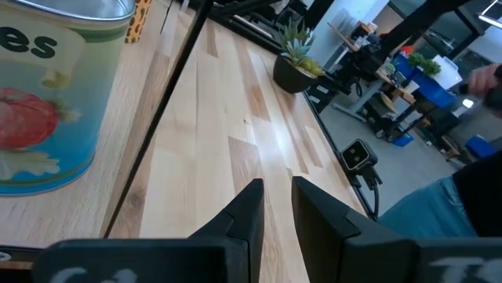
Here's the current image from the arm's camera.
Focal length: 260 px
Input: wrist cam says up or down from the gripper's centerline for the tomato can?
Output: up
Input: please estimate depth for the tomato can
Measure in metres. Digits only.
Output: 0.083
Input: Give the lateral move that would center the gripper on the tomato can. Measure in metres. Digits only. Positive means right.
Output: -0.072
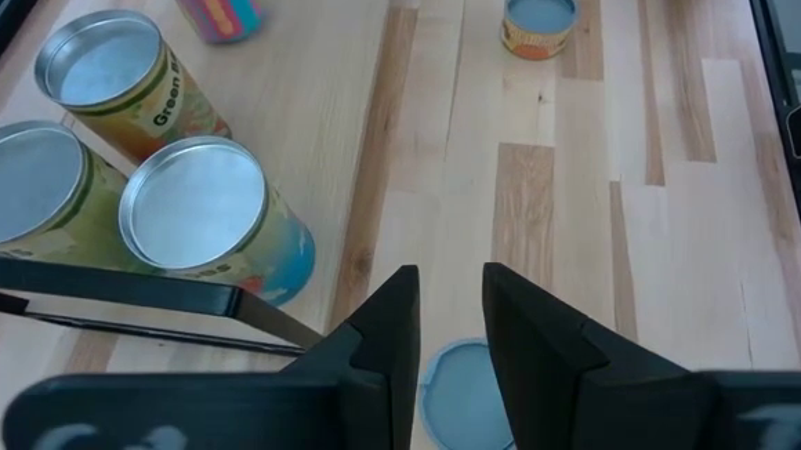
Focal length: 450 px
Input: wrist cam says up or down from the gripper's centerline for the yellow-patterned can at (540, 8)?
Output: up
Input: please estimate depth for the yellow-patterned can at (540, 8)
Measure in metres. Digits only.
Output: 0.402
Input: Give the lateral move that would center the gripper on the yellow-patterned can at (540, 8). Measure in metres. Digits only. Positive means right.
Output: 0.108
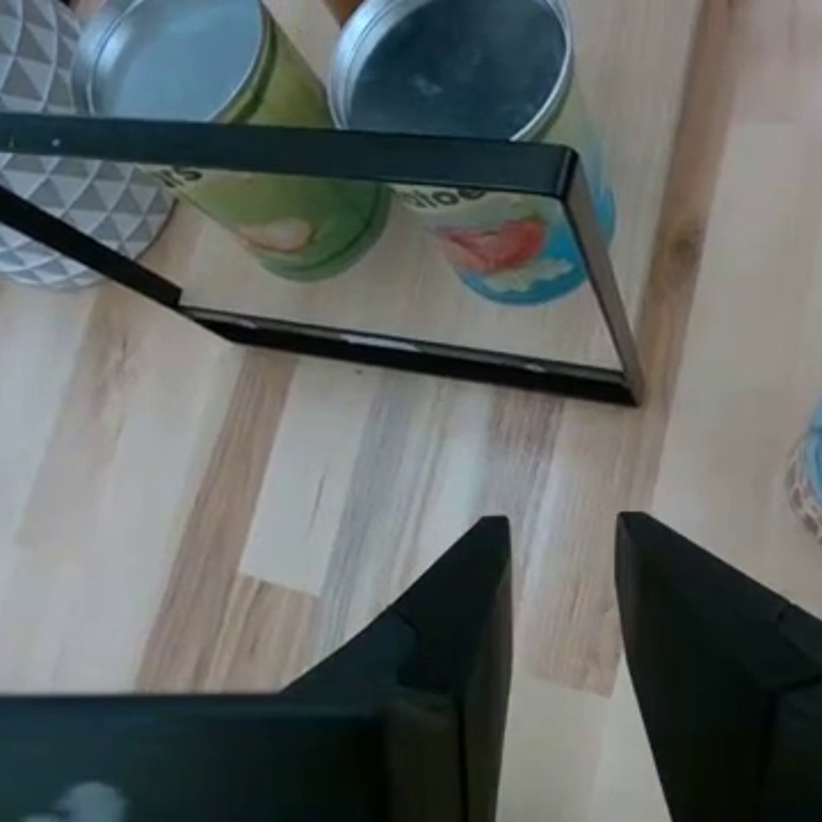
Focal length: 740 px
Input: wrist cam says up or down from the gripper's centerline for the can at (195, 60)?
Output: up
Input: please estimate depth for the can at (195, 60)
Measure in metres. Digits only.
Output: 0.226
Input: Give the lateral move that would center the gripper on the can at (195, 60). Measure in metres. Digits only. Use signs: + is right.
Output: -0.103
